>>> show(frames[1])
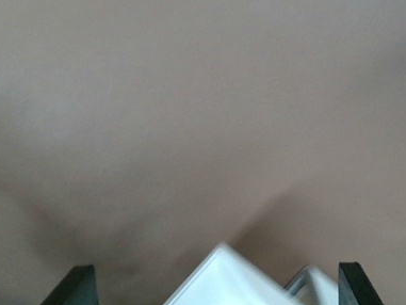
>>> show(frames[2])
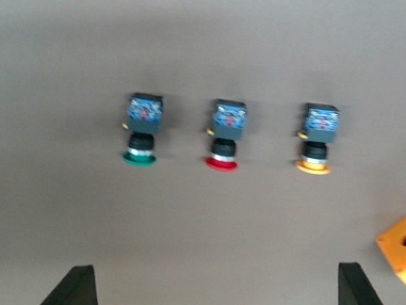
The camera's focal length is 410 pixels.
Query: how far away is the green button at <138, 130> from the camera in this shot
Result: 18.1 inches
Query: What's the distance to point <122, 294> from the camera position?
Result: 22.8 inches
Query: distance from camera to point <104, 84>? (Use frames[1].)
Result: 16.0 inches
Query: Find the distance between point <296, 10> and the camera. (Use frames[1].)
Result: 14.6 inches
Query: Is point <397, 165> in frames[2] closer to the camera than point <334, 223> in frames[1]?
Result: No
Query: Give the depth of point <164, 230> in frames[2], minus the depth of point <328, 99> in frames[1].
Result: 5.9 inches
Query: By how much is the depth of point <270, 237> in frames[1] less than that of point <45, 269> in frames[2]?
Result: 5.4 inches
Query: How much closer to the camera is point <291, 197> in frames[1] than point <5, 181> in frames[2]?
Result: 4.2 inches
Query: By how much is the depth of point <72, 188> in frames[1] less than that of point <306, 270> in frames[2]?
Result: 4.5 inches
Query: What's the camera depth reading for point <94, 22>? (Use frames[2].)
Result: 17.6 inches
